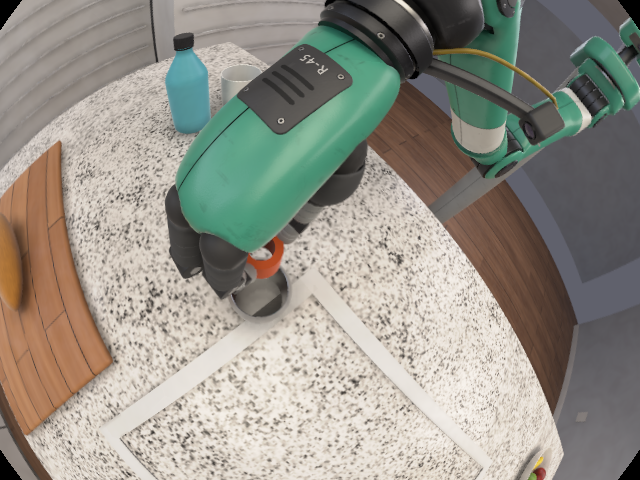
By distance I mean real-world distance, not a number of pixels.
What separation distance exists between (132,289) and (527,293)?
327.0cm

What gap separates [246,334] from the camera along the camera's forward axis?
1.006 feet

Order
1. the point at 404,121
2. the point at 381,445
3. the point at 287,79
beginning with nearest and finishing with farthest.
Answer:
1. the point at 287,79
2. the point at 381,445
3. the point at 404,121

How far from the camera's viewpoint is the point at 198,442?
8.54 inches

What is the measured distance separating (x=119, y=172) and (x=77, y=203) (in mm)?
122

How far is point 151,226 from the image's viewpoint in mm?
326

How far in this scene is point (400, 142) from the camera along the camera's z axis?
212.5 centimetres

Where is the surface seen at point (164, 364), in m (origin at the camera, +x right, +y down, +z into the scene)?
(-0.232, 0.186, 0.254)

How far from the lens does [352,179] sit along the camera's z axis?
110 mm

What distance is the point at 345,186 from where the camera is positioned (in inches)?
4.44

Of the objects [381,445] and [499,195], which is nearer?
[381,445]

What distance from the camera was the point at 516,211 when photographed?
2.47m

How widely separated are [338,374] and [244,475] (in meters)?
0.24

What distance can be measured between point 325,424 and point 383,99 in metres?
0.40

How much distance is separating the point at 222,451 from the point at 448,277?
1.782ft

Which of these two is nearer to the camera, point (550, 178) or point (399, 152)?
point (399, 152)

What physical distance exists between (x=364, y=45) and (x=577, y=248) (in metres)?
6.43

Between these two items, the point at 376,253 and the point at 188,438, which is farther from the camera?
the point at 376,253

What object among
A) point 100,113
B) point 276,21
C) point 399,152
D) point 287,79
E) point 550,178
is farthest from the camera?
point 550,178

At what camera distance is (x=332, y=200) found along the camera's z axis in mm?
126

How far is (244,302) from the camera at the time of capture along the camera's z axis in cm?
32.5

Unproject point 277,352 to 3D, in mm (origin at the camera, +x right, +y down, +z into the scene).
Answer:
(-63, 168, 312)

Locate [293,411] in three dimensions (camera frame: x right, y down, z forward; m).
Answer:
(-0.040, 0.259, 0.279)
